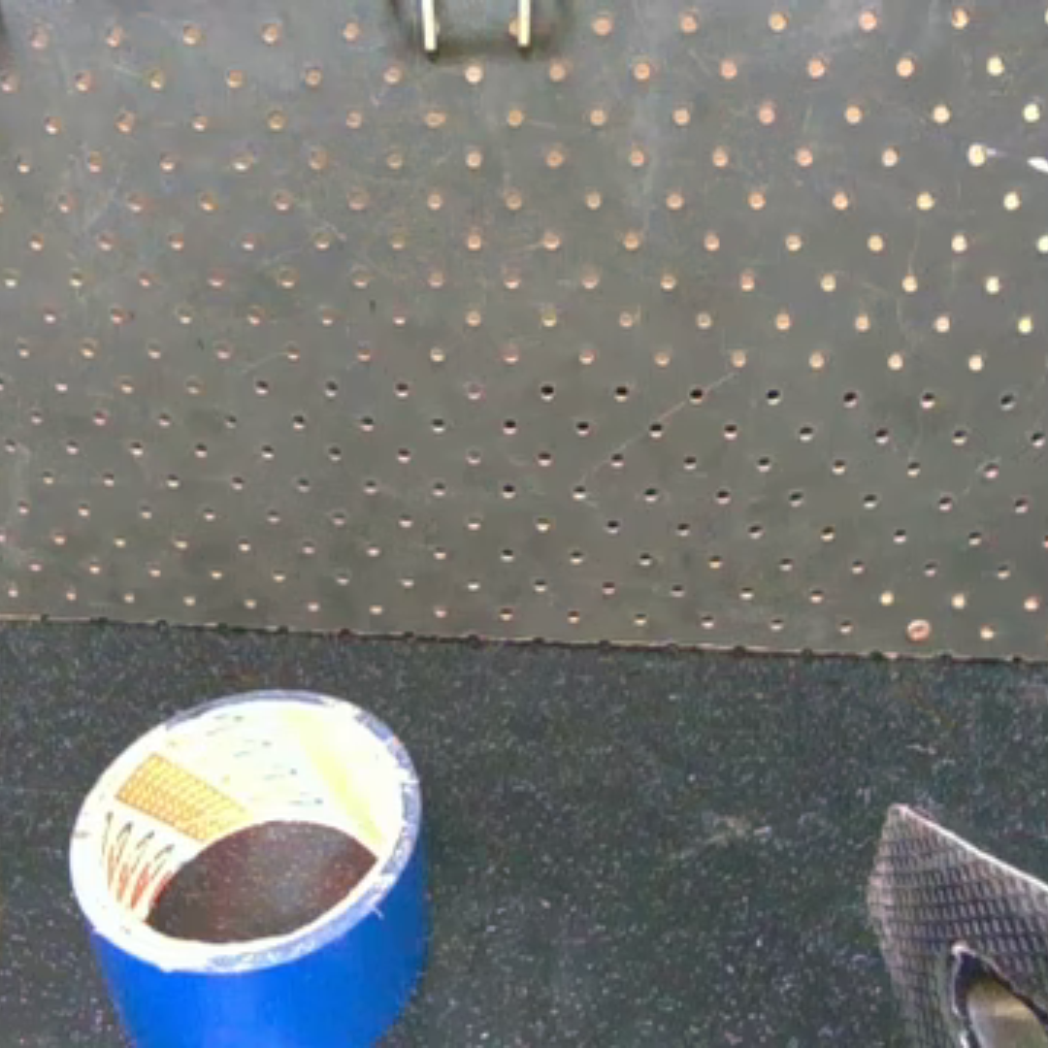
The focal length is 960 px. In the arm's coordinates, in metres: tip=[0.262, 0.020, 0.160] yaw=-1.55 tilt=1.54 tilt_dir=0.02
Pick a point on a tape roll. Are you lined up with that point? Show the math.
Tape roll: at (251, 877)
Going straight down, the gripper lands: below the picture
Error right in the picture ≈ -0.060 m
Error up in the picture ≈ 0.122 m
Picture right, in the arm's axes = (cos(yaw), sin(yaw)) = (cos(-1.55), sin(-1.55)) = (0.021, -1.000)
Picture up, in the arm's axes = (-sin(yaw), cos(yaw)) = (1.000, 0.021)
Move = error right × picture right + error up × picture up = -0.060 × (0.021, -1.000) + 0.122 × (1.000, 0.021) = (0.121, 0.063) m
Target = tip + move = (0.262, 0.020) + (0.121, 0.063) = (0.383, 0.083) m
Distance to move = √(0.121² + 0.063²) = 0.136 m
Lined up (within 0.02 m)? 0.136 ≥ 0.02, so no
